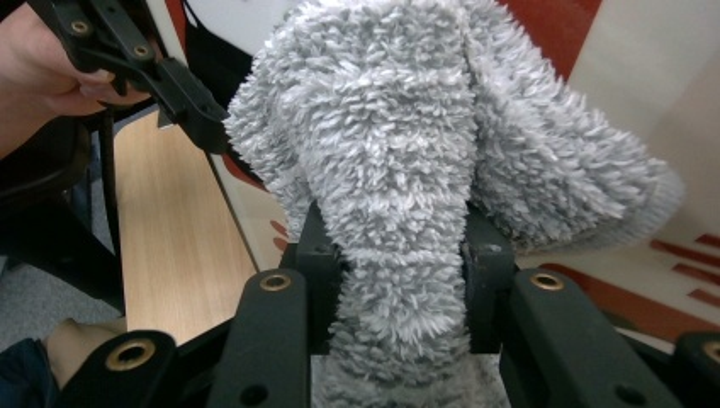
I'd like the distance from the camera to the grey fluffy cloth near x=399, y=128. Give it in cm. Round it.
Estimated at 8 centimeters.
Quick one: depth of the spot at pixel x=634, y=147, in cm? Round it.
About 7 centimeters from the camera.
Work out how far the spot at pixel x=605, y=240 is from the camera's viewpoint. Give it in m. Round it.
About 0.08 meters.
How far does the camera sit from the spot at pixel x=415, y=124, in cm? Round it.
About 8 centimeters.
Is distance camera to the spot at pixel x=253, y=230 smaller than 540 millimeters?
yes
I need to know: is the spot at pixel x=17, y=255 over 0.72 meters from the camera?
no
